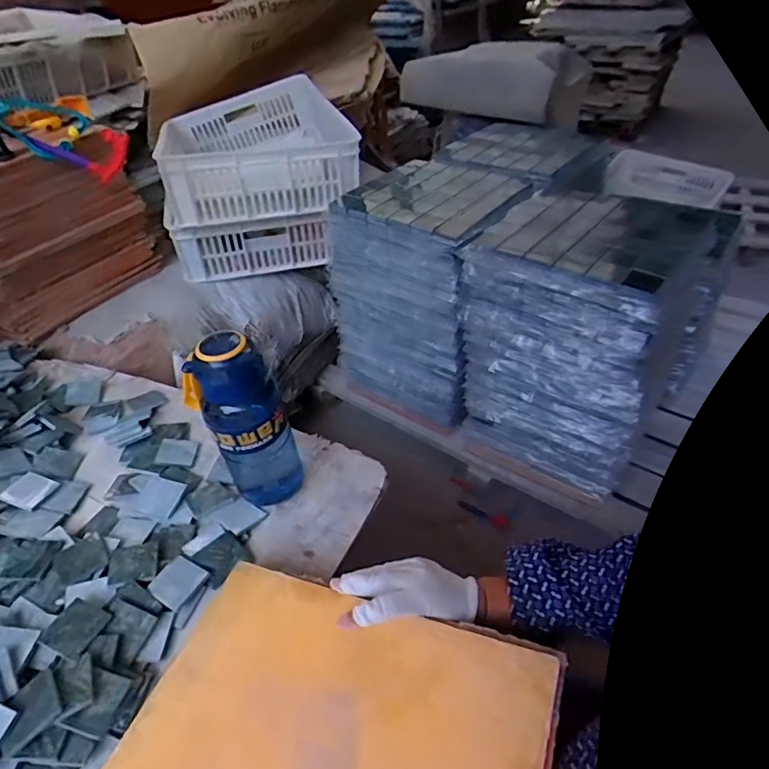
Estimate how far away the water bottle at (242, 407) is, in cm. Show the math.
Endpoints: (202, 339), (287, 500)
Actual size ≈ 21.7 cm
Size in pixels = √((287 - 202)² + (500 - 339)²) = 182 px
Focal length ≈ 520 px
Depth = focal length × actual size / size in pixels = 520 × 21.7 / 182 = 62.0 cm
